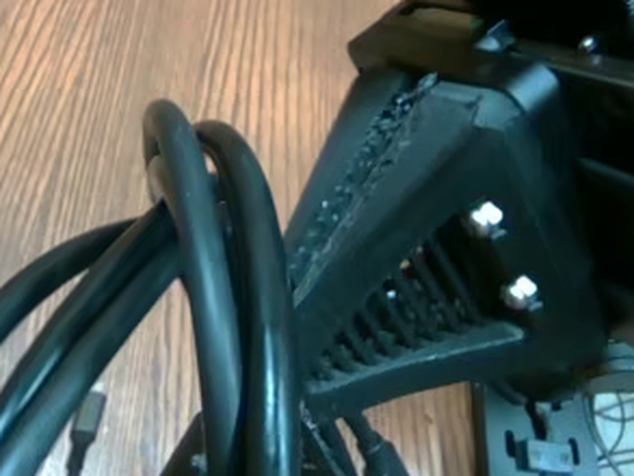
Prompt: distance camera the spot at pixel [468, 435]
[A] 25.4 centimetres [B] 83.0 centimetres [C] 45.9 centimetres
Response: C

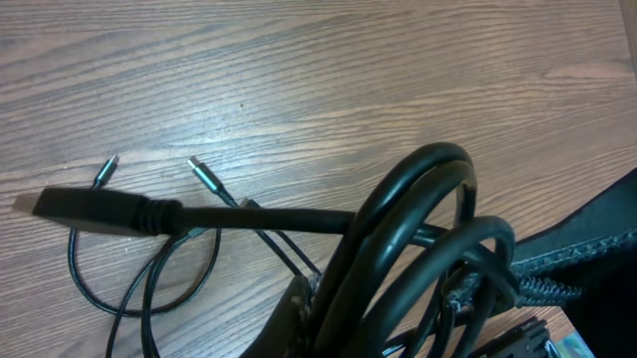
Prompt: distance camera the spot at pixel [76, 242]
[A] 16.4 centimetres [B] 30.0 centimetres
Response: B

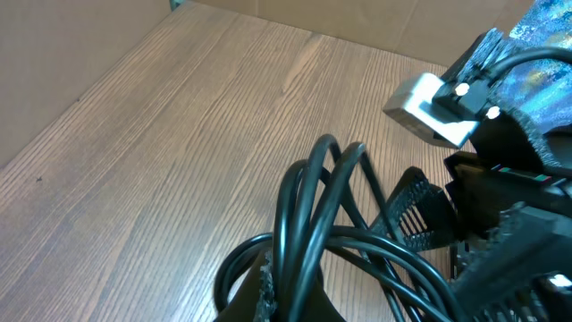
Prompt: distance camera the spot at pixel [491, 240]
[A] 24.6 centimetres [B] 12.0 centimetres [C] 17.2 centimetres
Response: B

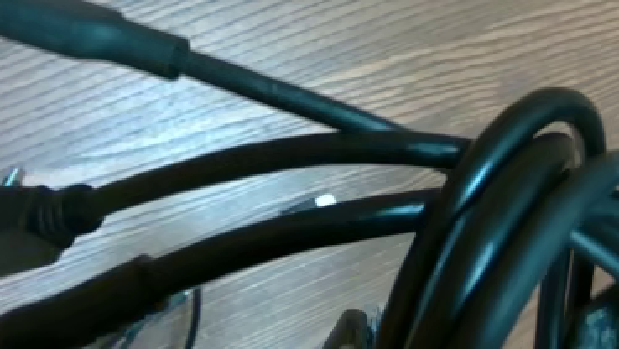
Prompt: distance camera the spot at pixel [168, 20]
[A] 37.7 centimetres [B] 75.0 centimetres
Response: A

